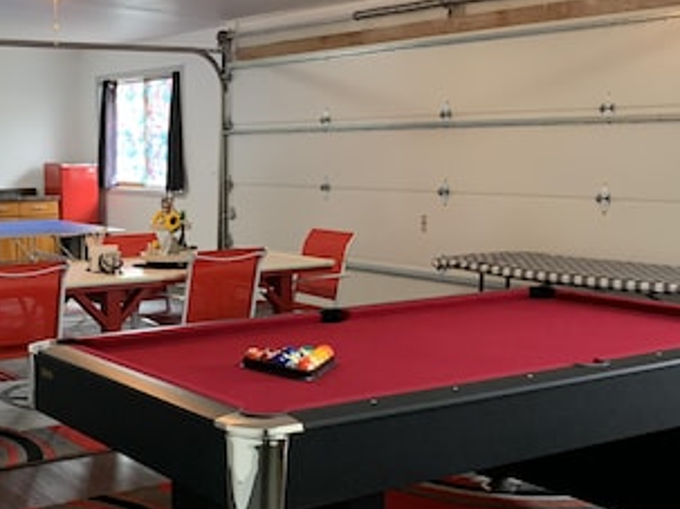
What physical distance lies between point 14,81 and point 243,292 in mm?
6714

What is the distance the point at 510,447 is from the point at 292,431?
0.73 meters

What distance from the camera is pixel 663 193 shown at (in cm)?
613

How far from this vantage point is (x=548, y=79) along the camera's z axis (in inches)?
265

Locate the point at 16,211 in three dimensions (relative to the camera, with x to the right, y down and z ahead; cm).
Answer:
(-350, -47, 1065)

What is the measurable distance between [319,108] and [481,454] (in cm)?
611

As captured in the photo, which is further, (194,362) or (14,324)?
(14,324)

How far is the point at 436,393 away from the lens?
267 cm

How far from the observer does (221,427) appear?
2285mm

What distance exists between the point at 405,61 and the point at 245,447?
5.82 m

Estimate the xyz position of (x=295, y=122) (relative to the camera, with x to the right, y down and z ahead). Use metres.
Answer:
(-0.40, -1.13, 8.77)

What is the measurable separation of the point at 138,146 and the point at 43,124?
3.97ft

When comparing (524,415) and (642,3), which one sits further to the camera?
(642,3)

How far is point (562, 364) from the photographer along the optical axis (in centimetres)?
312

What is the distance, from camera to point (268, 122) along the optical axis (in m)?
9.07

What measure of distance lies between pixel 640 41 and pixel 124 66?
641 cm

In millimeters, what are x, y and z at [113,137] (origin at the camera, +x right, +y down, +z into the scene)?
(-2598, -1341, 11429)

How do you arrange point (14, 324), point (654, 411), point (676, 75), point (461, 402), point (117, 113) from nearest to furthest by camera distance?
point (461, 402) < point (654, 411) < point (14, 324) < point (676, 75) < point (117, 113)

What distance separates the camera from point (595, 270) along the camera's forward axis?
582cm

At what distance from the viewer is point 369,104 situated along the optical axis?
26.4 feet

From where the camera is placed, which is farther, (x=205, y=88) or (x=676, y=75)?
(x=205, y=88)

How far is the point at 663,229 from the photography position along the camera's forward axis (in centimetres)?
615

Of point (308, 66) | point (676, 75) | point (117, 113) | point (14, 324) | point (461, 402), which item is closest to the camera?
point (461, 402)
